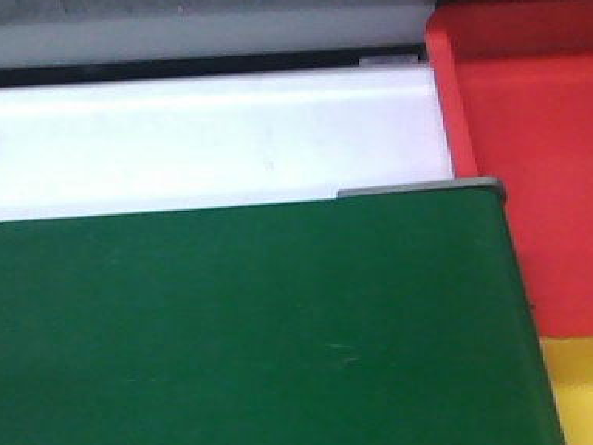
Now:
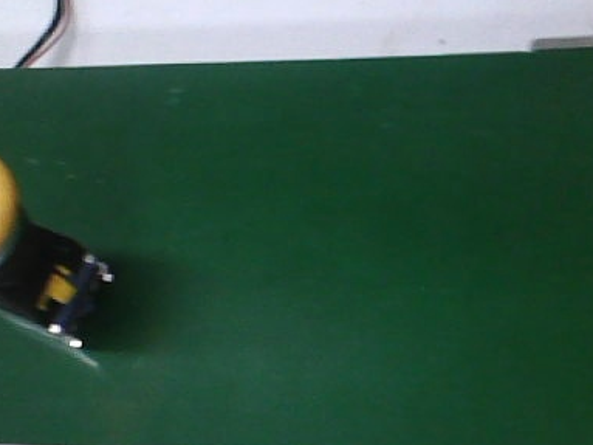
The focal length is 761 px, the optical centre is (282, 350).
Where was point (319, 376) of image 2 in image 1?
[176, 443]
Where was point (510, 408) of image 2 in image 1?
out of view
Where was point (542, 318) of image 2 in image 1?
[353, 384]
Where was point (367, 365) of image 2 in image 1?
[216, 431]
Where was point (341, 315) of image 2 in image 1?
[193, 394]
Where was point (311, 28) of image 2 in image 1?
[174, 201]
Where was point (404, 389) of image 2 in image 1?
out of view
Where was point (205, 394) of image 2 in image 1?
out of view
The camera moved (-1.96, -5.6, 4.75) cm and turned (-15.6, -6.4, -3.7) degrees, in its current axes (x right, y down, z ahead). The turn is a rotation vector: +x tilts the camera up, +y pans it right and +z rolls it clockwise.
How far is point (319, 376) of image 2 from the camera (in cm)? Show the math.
Match in image 1: (176, 443)
Lens distortion: small
Corrected for the turn = (176, 443) rotated by (15.6, 6.4, 3.7) degrees = (263, 230)
Shift in y = 230 - 376 = -146 px
Pixels from centre = 230 - 350 = -120 px
Depth = (focal length × move down - pixels from centre × move ahead) / shift = (761 × (-5.6) - (-120) × 4.75) / (-146) = (-4261.6 - (-570)) / (-146) = -3691.6 / (-146) = 25.3 cm
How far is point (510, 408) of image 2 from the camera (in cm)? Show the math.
Match in image 1: out of view, so can't triangulate
Depth ≈ 24.2 cm
